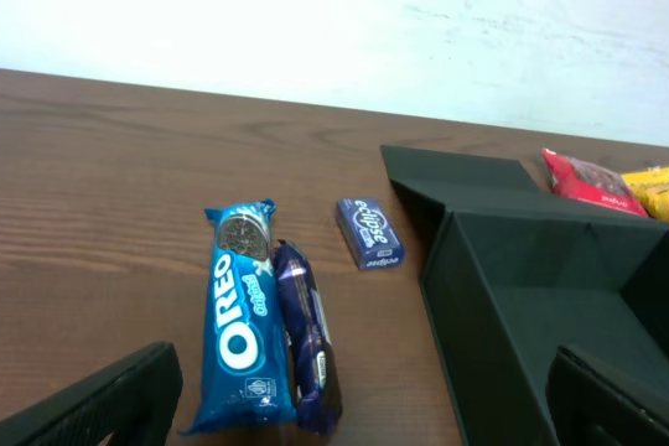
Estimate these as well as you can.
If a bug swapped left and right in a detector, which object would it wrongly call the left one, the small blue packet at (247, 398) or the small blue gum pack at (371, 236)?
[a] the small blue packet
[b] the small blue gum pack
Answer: [b]
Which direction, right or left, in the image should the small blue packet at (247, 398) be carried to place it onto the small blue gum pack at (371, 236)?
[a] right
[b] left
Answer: [a]
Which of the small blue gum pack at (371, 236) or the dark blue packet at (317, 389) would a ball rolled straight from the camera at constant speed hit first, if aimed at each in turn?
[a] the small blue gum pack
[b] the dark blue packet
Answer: [b]
